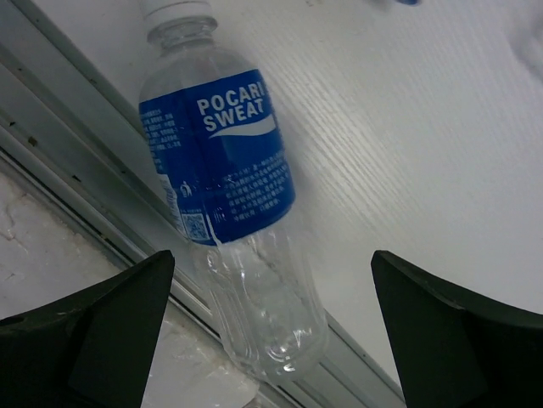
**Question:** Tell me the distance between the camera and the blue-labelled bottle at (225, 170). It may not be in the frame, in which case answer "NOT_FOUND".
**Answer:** 135 mm

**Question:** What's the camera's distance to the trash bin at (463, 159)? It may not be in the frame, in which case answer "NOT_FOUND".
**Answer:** NOT_FOUND

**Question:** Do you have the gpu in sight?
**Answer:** no

